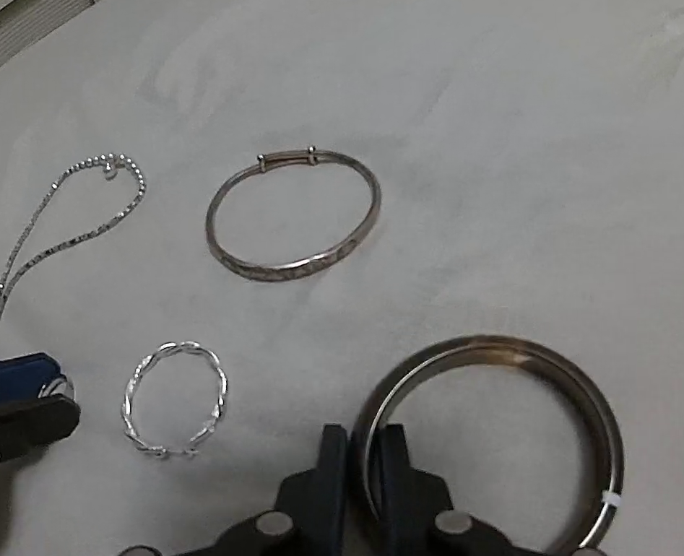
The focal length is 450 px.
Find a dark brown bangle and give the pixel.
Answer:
(492, 345)

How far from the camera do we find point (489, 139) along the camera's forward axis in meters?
0.18

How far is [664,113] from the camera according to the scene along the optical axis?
190 mm

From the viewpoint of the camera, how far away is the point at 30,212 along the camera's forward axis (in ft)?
0.69

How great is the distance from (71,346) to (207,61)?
0.22 meters

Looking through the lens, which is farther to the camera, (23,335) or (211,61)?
(211,61)

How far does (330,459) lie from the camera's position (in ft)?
0.33

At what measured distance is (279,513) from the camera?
0.08 meters

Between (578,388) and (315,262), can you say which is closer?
(578,388)

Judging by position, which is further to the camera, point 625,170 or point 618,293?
point 625,170

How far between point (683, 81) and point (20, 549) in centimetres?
43.1

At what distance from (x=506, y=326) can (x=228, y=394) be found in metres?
0.09

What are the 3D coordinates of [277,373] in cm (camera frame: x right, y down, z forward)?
(-2.0, 2.9, 13.1)

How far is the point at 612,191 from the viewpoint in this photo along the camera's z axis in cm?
15.7

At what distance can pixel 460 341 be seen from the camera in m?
0.12

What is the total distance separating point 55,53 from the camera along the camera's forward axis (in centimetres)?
43.6

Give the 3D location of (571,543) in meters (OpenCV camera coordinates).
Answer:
(0.058, 0.067, 0.087)

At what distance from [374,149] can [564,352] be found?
11.5 centimetres
